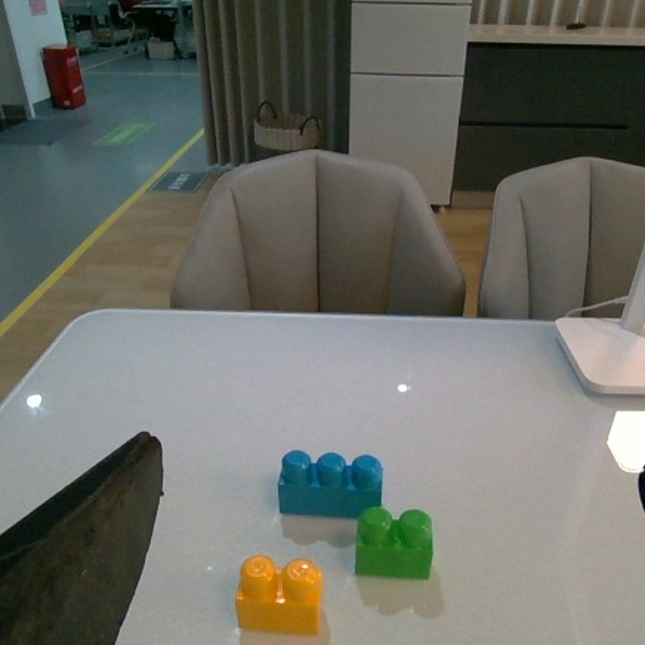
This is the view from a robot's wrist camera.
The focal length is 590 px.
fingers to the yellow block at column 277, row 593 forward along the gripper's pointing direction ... 7.8 inches
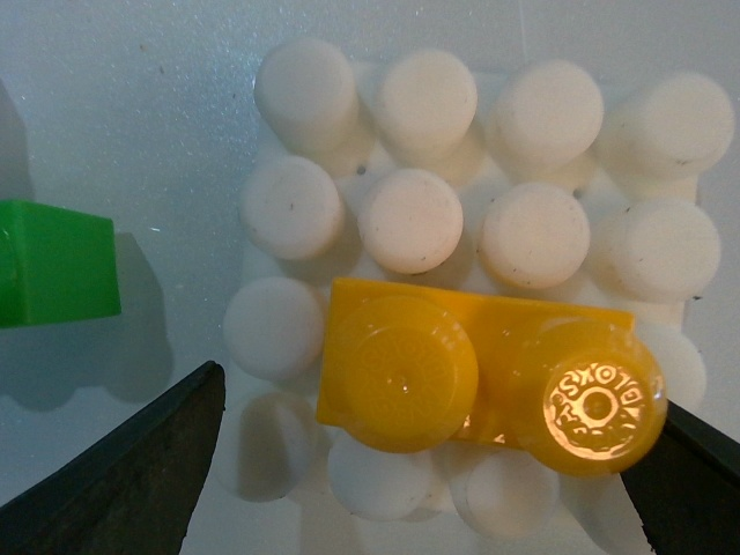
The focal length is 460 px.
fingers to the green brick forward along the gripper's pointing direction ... 1.1 inches
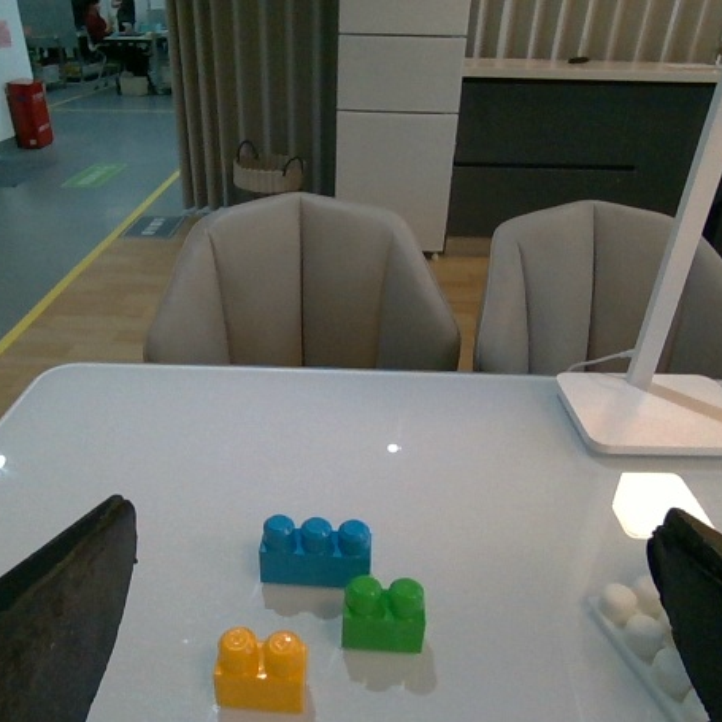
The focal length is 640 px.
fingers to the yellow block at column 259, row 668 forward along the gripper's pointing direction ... 7.8 inches
